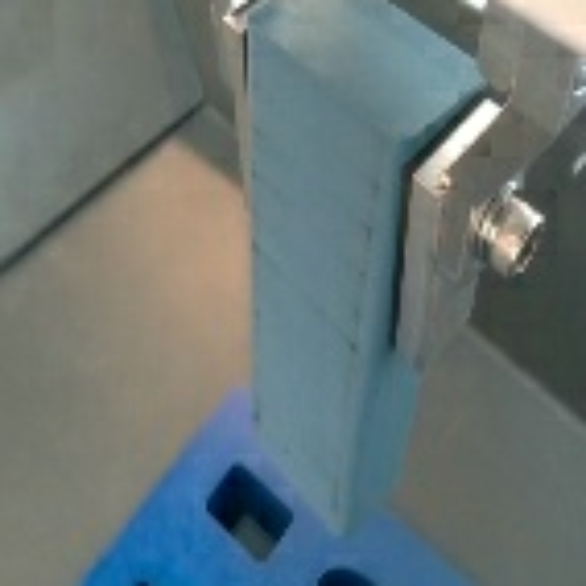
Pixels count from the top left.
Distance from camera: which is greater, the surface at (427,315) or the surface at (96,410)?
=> surface at (96,410)
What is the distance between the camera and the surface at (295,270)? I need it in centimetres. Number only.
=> 14.1
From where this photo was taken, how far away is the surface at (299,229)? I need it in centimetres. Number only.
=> 13.4
